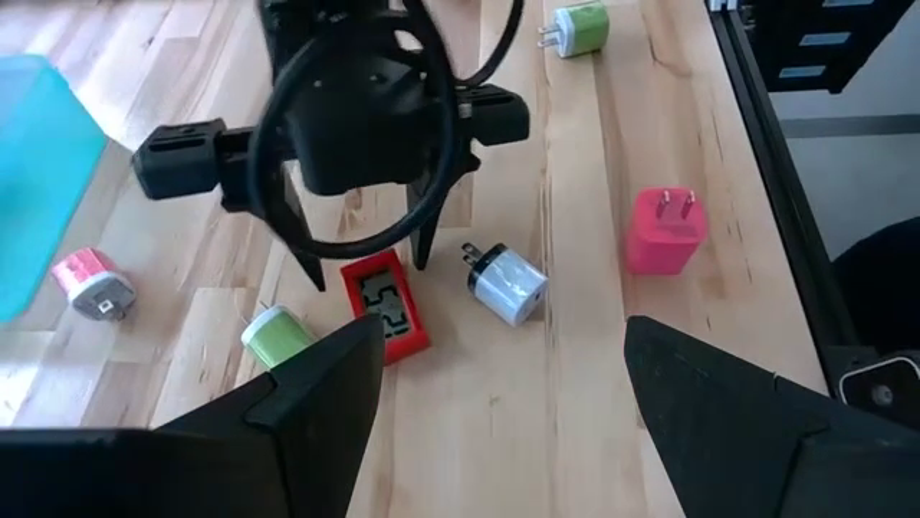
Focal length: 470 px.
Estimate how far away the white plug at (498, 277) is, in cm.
25.4
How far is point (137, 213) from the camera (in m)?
0.338
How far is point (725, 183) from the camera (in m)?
0.296
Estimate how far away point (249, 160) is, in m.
0.196
